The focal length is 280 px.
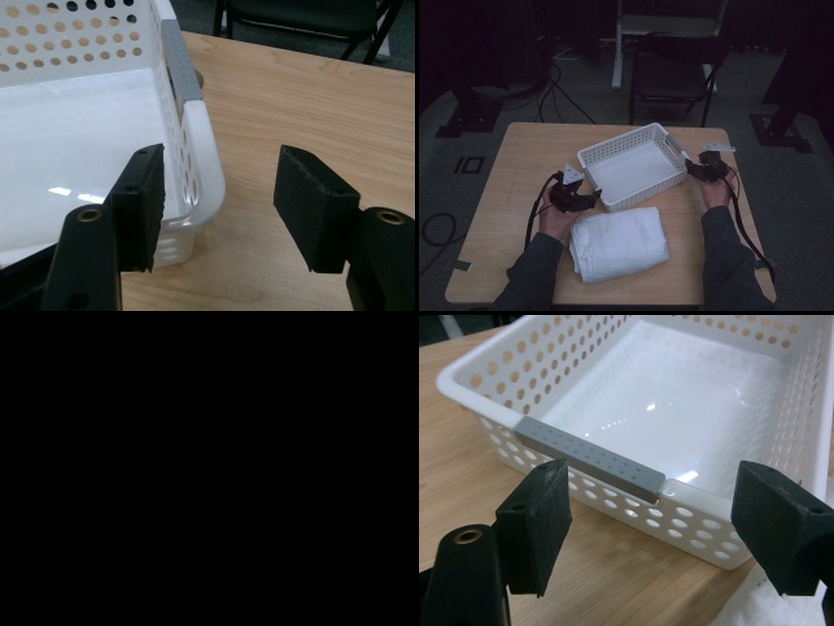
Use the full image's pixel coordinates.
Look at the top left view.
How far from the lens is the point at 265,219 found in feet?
0.64

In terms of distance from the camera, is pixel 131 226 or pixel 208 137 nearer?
pixel 131 226

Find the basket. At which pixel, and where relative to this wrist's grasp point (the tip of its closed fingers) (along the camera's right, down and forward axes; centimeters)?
(204, 142), offset (-0.4, -1.4, 1.6)

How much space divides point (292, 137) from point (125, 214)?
194mm

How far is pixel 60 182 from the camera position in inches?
7.89

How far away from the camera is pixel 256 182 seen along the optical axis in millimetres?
213

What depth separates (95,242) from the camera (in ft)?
0.19

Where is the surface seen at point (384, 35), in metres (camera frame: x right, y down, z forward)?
(0.459, -0.312, 0.754)

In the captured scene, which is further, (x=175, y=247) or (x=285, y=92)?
(x=285, y=92)

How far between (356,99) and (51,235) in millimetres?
280

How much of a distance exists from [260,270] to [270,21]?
0.68 m

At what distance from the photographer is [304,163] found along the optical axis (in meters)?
0.09

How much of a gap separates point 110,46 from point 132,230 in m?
0.22

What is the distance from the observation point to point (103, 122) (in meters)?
0.23

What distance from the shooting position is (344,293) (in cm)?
17.2

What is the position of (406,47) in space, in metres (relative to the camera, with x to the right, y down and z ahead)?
(1.037, -0.566, 1.521)

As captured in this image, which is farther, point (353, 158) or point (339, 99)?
point (339, 99)

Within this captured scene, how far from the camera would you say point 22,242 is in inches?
6.85
